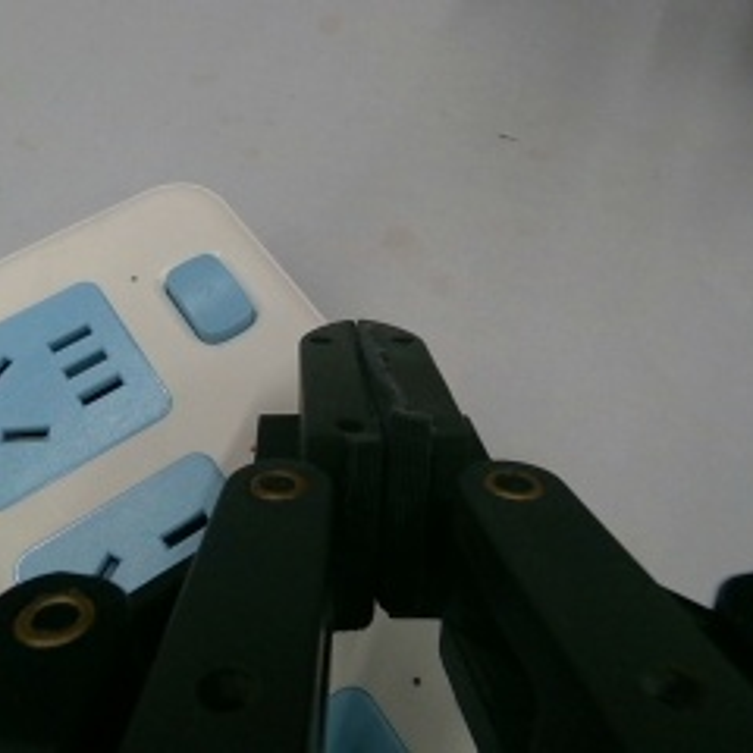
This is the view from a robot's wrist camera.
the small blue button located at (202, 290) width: 11 mm
